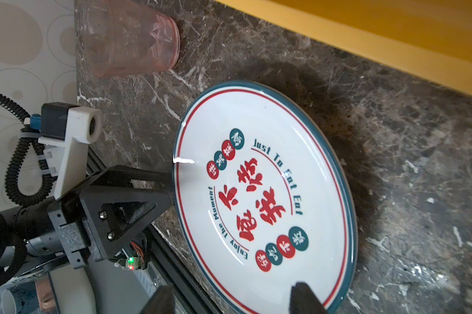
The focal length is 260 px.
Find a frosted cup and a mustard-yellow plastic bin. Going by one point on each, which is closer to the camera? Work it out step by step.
Frosted cup: at (130, 36), depth ≈ 24.2 cm
Mustard-yellow plastic bin: at (471, 2), depth ≈ 12.2 cm
Compare the depths: 12.2 < 24.2
Closer: mustard-yellow plastic bin
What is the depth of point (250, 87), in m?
0.20
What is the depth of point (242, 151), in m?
0.24
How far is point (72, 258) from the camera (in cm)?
24.8
